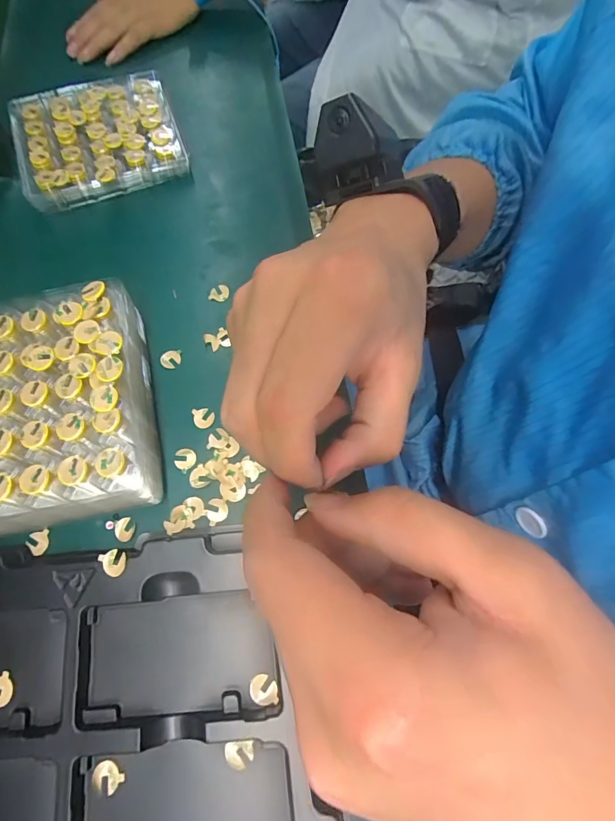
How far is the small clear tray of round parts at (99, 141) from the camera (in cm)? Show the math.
Endpoints: (16, 160), (175, 119)
Physical span ≈ 18.3 cm
Span in pixels = √((175 − 16)² + (160 − 119)²) = 164 px
Focal length ≈ 410 px
Distance from the camera = focal length × physical span ÷ span in pixels = 410 × 18.3 ÷ 164 = 45.8 cm
